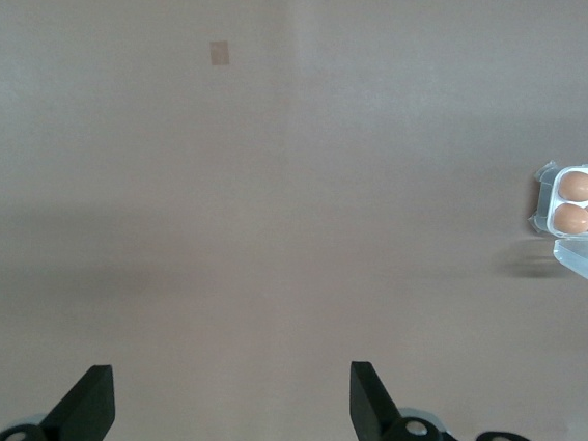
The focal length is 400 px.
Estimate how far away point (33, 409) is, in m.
0.61
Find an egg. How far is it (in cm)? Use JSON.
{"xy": [572, 189], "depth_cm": 55.1}
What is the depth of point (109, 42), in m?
0.51
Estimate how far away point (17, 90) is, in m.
0.52
